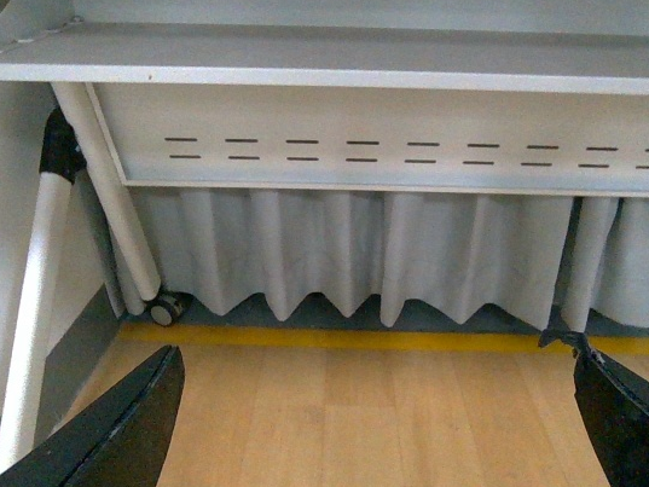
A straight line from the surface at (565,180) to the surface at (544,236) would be 10 centimeters long.
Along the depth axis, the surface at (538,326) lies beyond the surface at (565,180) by 12 centimeters.
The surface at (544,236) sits 80 centimeters from the camera.
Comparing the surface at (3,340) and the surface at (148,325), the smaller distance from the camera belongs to the surface at (3,340).
